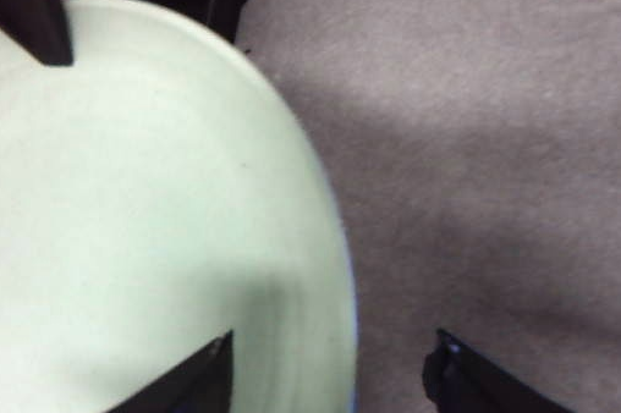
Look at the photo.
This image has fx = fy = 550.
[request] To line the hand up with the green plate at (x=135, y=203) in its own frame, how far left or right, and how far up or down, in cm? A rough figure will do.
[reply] Left by 6 cm; up by 2 cm.
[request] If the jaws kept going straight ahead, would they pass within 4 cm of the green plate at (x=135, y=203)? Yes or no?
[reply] No.
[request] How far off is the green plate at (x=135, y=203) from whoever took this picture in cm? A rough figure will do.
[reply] About 16 cm.
